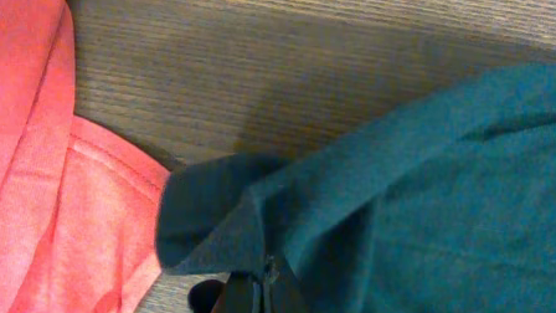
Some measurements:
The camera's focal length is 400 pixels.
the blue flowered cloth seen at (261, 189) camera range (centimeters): no blue flowered cloth in view
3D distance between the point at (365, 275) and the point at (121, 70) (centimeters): 15
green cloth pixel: (464, 205)
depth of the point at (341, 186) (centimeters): 17
